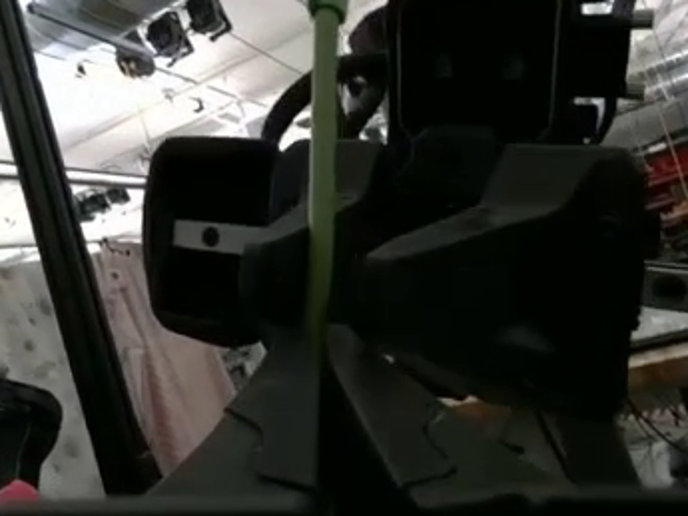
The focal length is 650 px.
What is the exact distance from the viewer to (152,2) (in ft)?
8.33

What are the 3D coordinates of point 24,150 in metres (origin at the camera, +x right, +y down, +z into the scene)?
(-0.276, -0.093, 0.525)

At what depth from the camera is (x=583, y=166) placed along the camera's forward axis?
0.447 feet

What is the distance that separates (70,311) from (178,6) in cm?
276.7

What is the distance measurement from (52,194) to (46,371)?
1911 mm

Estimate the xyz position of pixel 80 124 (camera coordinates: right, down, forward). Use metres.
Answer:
(-1.415, -0.719, 3.303)

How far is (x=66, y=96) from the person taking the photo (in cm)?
305.8

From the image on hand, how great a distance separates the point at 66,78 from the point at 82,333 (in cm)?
287.3

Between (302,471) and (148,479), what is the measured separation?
49.1 cm

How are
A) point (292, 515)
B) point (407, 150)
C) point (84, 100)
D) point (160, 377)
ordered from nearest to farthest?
point (292, 515) < point (407, 150) < point (160, 377) < point (84, 100)

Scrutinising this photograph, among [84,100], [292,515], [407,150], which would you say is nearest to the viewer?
[292,515]

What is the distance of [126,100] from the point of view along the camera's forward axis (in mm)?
3307

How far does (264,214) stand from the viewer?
0.19 meters

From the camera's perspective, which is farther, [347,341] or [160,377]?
[160,377]

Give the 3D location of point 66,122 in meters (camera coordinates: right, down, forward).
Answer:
(-1.462, -0.716, 3.232)

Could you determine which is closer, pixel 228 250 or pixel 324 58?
pixel 324 58

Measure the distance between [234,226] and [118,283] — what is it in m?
2.44

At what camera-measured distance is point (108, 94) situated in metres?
3.21

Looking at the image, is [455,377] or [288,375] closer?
[288,375]

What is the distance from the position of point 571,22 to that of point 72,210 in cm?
46.7

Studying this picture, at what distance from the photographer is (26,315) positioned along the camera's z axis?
2.20m

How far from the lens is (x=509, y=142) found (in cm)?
17.8

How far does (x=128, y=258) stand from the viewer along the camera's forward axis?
2.58m
